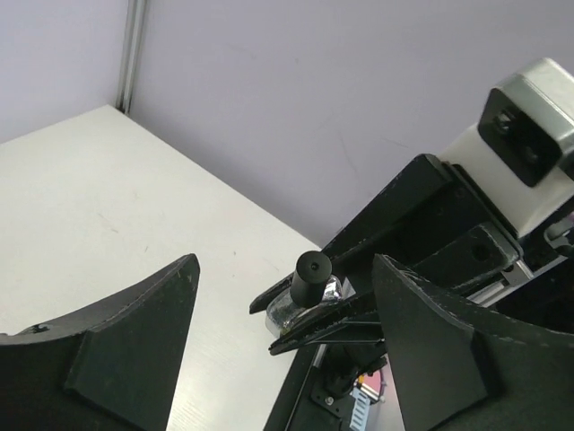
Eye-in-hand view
[request] Looking at this photo, what's the depth of the spot at (25, 352)?
[reply] 5.3 cm.
[request] Which lies at the greater depth: the spot at (134, 90) or the cap located at (312, 274)?
[reply] The spot at (134, 90).
[request] The cap located at (312, 274) is how far from the spot at (126, 142)?
[reply] 82.0 cm.
[request] The spot at (535, 84) and the spot at (484, 34): distance?
[reply] 55.8 cm.
[request] Calculate the distance from the spot at (328, 212) to the spot at (134, 90).
[reply] 59.1 cm.
[request] Give me the range from the camera to the spot at (328, 212).
[reply] 88.2 cm.
[request] Need to know if the spot at (484, 34) is further from the camera than the spot at (535, 84).
[reply] Yes.
